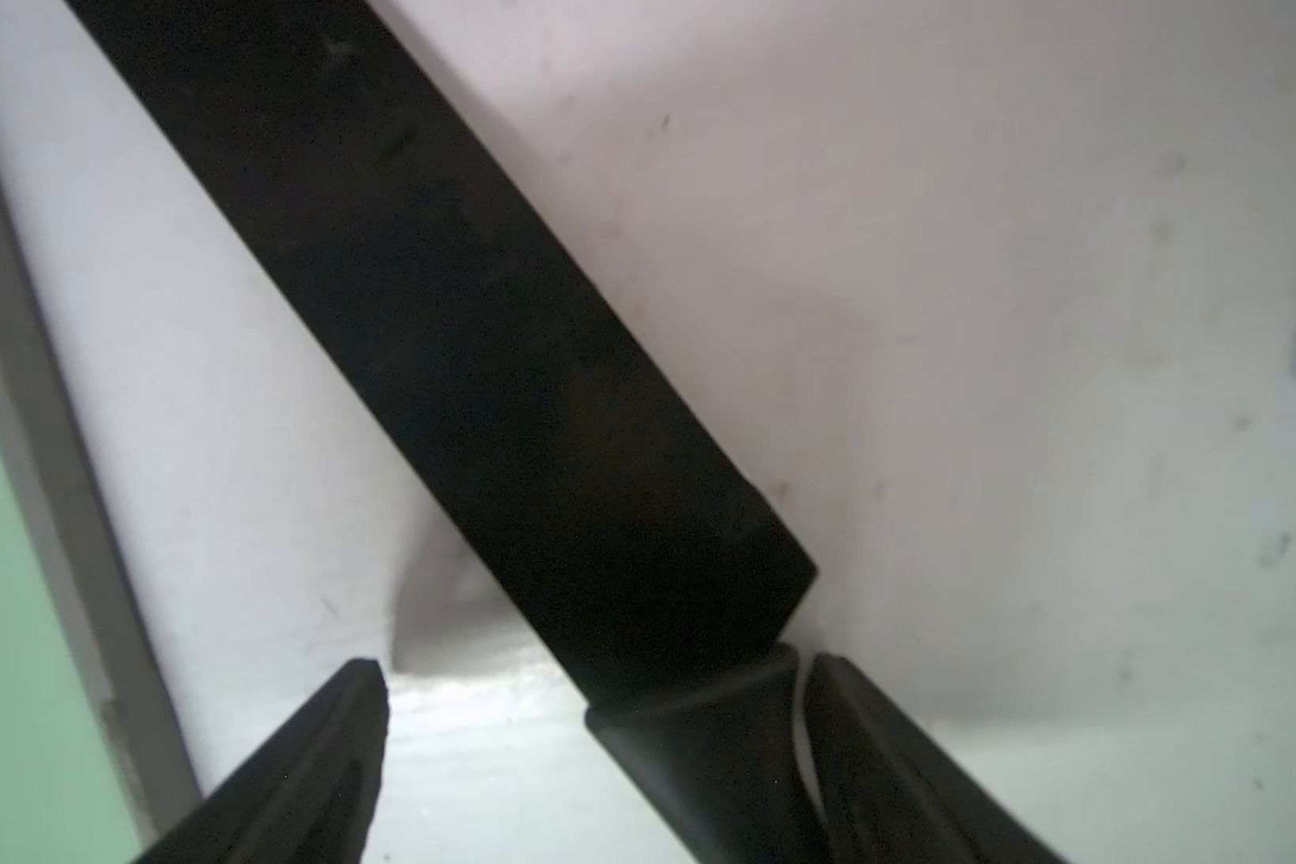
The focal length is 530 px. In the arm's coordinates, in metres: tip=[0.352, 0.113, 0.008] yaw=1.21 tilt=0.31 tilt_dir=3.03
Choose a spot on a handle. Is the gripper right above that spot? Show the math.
Handle: pixel (705, 743)
Going straight down, the gripper lands at: (592, 692)
Error right in the picture ≈ 0.018 m
Error up in the picture ≈ -0.001 m
Picture right, in the arm's axes = (cos(yaw), sin(yaw)) = (cos(1.21), sin(1.21)) = (0.353, 0.936)
Picture up, in the arm's axes = (-sin(yaw), cos(yaw)) = (-0.936, 0.353)
Move = error right · picture right + error up · picture up = 0.018 · (0.353, 0.936) + (-0.001) · (-0.936, 0.353) = (0.007, 0.016) m
Target = tip + move = (0.352, 0.113) + (0.007, 0.016) = (0.359, 0.129) m
Distance to move = √(0.007² + 0.016²) = 0.017 m
Lined up (within 0.02 m)? 0.017 < 0.02, so yes
